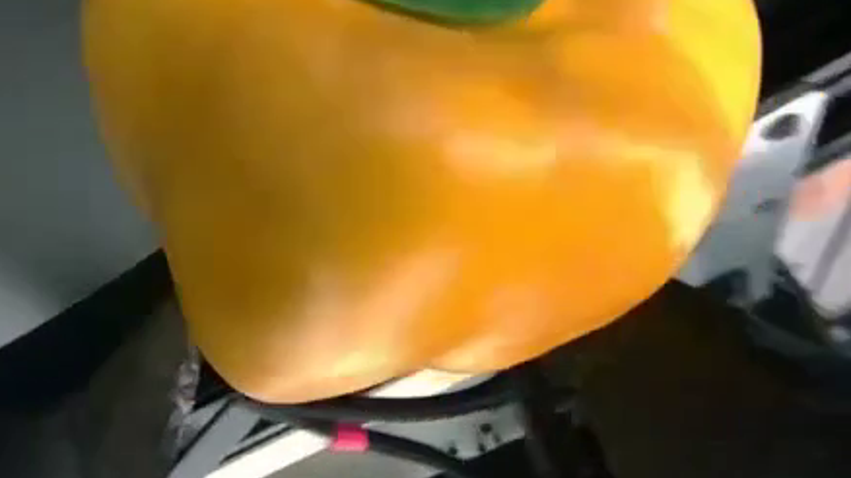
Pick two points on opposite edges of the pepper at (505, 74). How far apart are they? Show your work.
Real size ≈ 8.2 cm
Edges: (106, 139), (758, 33)
Apparent size = √((758 - 106)² + (139 - 33)²) = 661 px
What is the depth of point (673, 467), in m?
0.077
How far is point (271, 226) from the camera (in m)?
0.065
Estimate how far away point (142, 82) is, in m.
0.073
